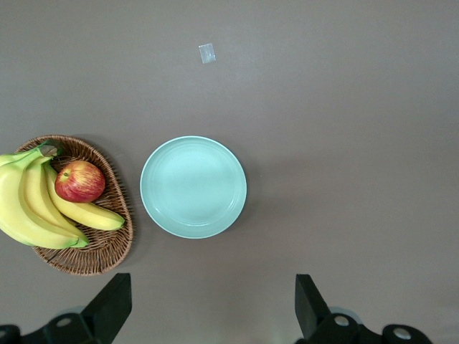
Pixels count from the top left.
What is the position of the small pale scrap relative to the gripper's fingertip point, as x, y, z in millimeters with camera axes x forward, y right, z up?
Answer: (324, -31, 273)
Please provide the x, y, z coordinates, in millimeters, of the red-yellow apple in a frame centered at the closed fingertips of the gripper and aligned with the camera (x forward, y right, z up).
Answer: (295, -241, 50)
